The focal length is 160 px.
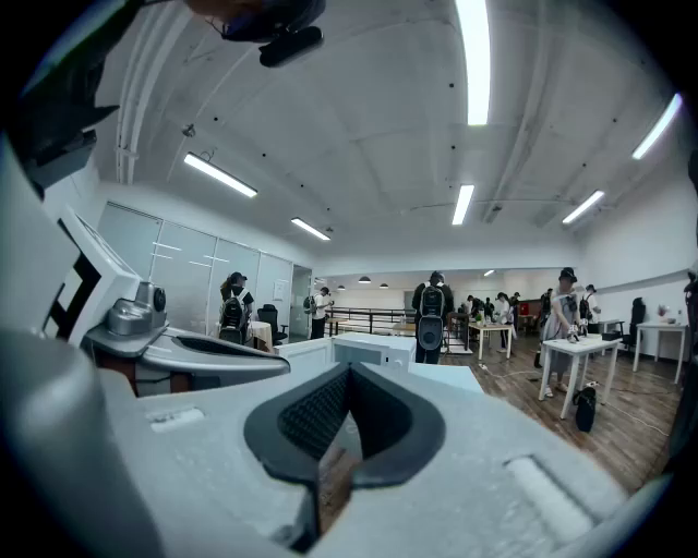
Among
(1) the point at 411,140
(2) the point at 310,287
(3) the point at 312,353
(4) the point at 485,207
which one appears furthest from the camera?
(2) the point at 310,287

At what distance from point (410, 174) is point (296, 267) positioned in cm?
389.1

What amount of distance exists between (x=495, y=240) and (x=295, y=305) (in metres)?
5.852

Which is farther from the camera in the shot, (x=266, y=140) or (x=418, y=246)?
(x=418, y=246)

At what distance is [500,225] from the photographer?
3.351 m

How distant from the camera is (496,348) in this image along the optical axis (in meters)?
3.518

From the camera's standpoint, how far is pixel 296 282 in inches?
190.78

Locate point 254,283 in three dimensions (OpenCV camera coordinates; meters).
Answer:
(-2.269, 0.078, 3.494)

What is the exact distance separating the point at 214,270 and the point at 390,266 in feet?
13.874

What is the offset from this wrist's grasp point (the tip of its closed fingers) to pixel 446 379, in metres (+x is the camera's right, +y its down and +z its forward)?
(0.598, 0.571, 0.751)

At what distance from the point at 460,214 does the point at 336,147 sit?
2.421 metres

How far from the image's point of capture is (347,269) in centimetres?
509.9

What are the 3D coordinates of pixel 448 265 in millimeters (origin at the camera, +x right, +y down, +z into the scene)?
(2487, -392, 3882)

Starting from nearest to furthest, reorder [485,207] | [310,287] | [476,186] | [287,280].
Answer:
1. [476,186]
2. [485,207]
3. [287,280]
4. [310,287]

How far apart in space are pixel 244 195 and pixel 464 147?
442.8cm

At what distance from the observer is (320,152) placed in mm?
2391

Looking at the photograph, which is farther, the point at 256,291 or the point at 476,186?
the point at 256,291

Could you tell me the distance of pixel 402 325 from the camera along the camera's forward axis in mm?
3667

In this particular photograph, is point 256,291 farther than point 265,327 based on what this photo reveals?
Yes

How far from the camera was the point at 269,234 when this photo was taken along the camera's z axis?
3926 millimetres

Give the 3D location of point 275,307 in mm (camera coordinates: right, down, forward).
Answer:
(-1835, 654, 3685)

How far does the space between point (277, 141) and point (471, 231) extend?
4.781 meters

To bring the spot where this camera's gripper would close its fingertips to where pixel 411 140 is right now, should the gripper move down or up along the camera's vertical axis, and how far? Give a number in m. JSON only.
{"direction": "up", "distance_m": 2.251}

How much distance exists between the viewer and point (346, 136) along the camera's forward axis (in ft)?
6.847

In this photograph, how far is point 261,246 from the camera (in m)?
3.680

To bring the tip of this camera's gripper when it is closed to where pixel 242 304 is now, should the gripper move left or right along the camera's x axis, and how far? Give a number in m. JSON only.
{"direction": "left", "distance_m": 1.363}

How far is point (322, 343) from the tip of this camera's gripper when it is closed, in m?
0.797
